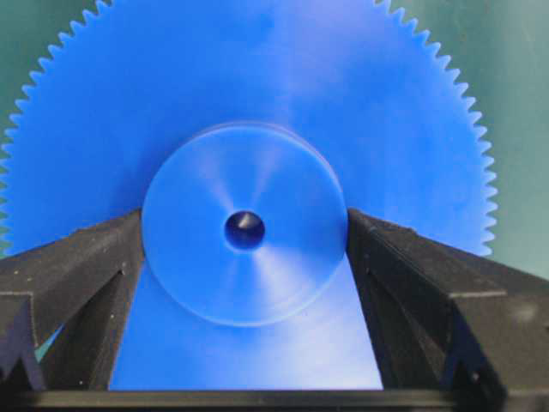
<question>Looking at this photo, is the point at (509,173) or the point at (100,286) farther from where the picture was taken?</question>
<answer>the point at (509,173)</answer>
<question>What distance is the point at (329,238) from the camera at?</question>
<answer>0.165 m</answer>
<question>For my depth test, please say which of the point at (61,342) and the point at (93,169) is the farther object.</question>
<answer>the point at (93,169)</answer>
<question>Quick one: depth of the point at (68,360)?</question>
<answer>0.125 m</answer>
<question>Any idea how far the point at (61,342) is from the point at (509,173)?</question>
<answer>0.183 m</answer>
<question>Work out how far the point at (73,360) is from the camera's viewpoint.</question>
<answer>0.125 m</answer>
